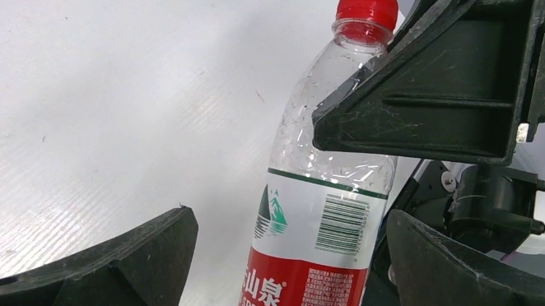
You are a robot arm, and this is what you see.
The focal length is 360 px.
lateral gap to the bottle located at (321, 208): right by 1.3 cm
